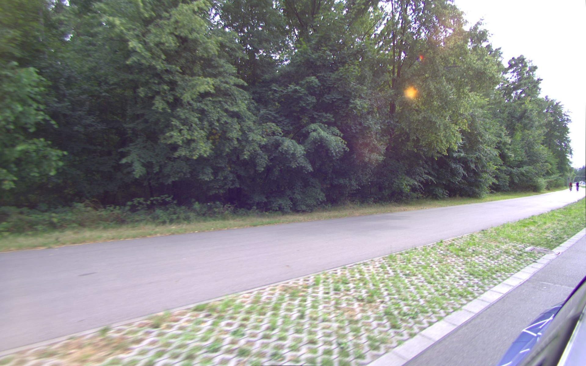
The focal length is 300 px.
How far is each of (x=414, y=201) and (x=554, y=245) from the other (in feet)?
34.5

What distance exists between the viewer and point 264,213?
10.9 metres

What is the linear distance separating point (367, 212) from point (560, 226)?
20.3 feet

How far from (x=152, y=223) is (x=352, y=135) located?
8.00 m

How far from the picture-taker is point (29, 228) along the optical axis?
671 cm

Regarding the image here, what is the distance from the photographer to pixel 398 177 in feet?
57.4

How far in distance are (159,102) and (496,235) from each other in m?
9.59

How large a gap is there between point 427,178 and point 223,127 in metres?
15.2

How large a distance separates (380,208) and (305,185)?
347cm

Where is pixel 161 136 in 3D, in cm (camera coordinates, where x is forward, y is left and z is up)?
(886, 372, 120)

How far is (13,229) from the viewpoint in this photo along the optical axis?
23.1 feet

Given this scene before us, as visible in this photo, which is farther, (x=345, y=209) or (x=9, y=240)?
(x=345, y=209)

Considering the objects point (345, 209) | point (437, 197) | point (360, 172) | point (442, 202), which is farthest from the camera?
point (437, 197)

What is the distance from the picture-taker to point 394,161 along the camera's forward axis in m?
16.6

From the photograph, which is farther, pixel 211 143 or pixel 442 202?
pixel 442 202

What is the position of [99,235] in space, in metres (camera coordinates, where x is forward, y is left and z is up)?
(6.48, 4.05, -1.14)

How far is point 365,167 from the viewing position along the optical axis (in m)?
14.0

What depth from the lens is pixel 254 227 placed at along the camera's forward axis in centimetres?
810

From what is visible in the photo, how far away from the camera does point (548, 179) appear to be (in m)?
46.7

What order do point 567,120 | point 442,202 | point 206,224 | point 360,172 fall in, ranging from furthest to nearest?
point 567,120 → point 442,202 → point 360,172 → point 206,224

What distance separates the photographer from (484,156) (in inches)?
821

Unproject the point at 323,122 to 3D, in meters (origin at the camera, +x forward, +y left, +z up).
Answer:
(11.64, -1.32, 2.12)

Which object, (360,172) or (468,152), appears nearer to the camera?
(360,172)
